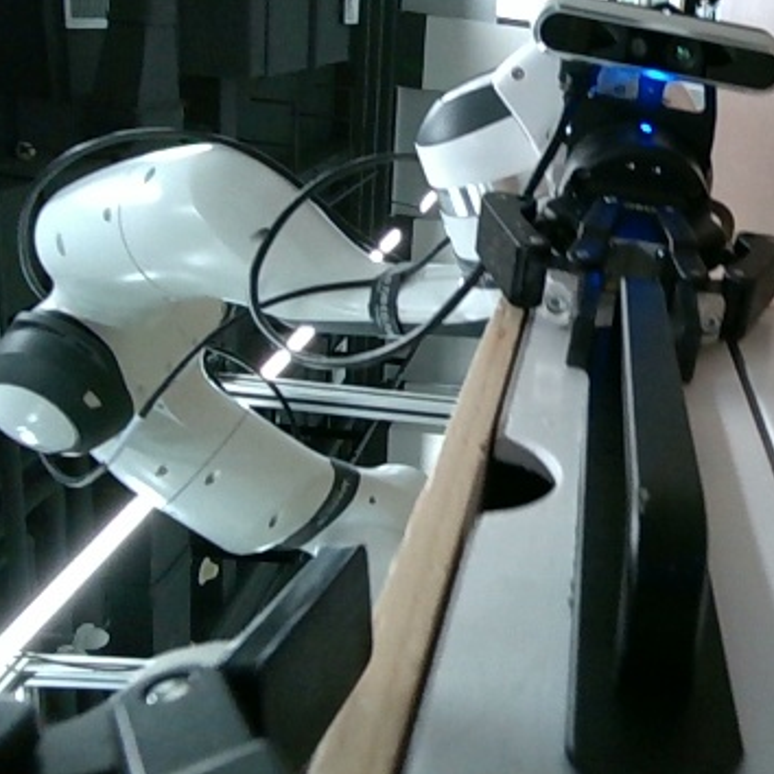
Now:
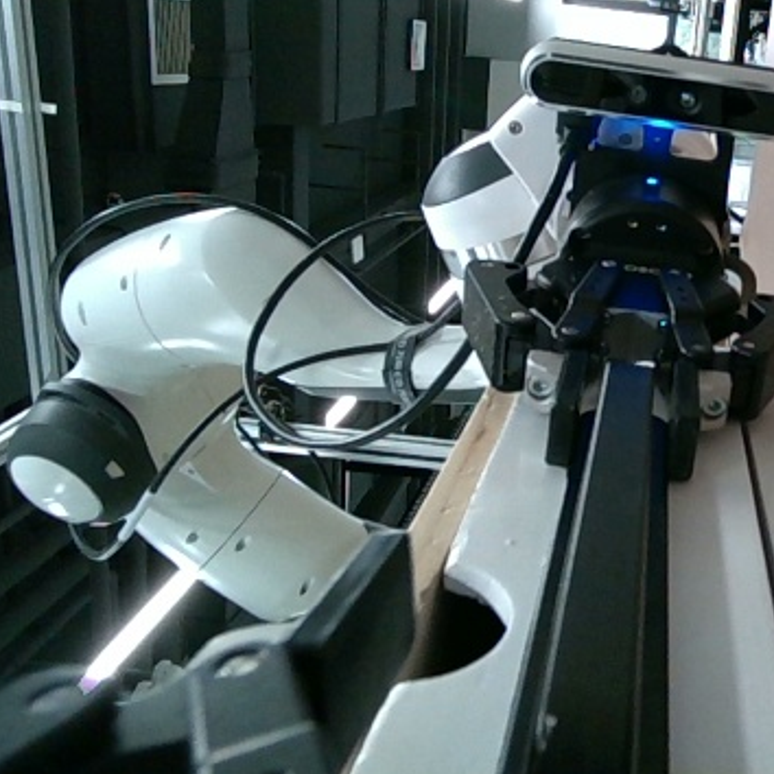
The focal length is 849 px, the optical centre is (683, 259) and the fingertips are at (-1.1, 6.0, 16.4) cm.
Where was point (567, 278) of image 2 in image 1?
[573, 211]
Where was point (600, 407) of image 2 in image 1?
[623, 316]
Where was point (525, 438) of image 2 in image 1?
[542, 346]
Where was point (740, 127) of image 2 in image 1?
[729, 81]
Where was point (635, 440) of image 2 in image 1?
[656, 343]
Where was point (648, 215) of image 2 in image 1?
[644, 158]
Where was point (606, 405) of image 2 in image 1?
[629, 306]
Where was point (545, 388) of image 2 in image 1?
[562, 303]
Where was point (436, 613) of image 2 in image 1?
[485, 480]
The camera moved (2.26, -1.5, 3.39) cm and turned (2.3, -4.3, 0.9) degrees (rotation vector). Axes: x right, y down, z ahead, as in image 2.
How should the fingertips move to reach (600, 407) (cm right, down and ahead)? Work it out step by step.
Same point in image 1: (623, 316)
Lens distortion: small
Without the rotation = (623, 316) rotated by (-2.3, 4.3, -0.9) degrees = (688, 351)
Shift in x = 688 − 600 = 88 px
Pixels from centre = 688 − 683 = 5 px
Depth = (focal length × move right − pixels from centre × move ahead) / shift = (849 × 2.26 − 5 × 3.39) / 88 = (1918.74 − 16.95) / 88 = 1901.79 / 88 = 21.6 cm
Right of the camera = (x − centre x) × depth / focal length = (600 − 683) × 21.6 / 849 = -2.1 cm
Down from the camera = (y − centre y) × depth / focal length = (407 − 259) × 21.6 / 849 = 3.8 cm
From the fingertips = (right, down, depth) − fingertips = (-2.1, 3.8, 21.6) − (-1.1, 6.0, 16.4) = (-1.0, -2.2, 5.2) cm
Between the fingers? no
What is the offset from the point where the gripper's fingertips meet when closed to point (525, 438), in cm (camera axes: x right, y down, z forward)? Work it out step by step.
Same point in image 1: (542, 346)
Lens distortion: small
Without the rotation = (542, 346) rotated by (-2.3, 4.3, -0.9) degrees = (608, 381)
Shift in x = 608 − 525 = 83 px
Pixels from centre = 608 − 683 = -75 px
Depth = (focal length × move right − pixels from centre × move ahead) / shift = (849 × 2.26 − (-75) × 3.39) / 83 = (1918.74 − (-254.25)) / 83 = 2172.99 / 83 = 26.2 cm
Right of the camera = (x − centre x) × depth / focal length = (525 − 683) × 26.2 / 849 = -4.9 cm
Down from the camera = (y − centre y) × depth / focal length = (438 − 259) × 26.2 / 849 = 5.5 cm
From the fingertips = (right, down, depth) − fingertips = (-4.9, 5.5, 26.2) − (-1.1, 6.0, 16.4) = (-3.8, -0.5, 9.8) cm
Between the fingers? no
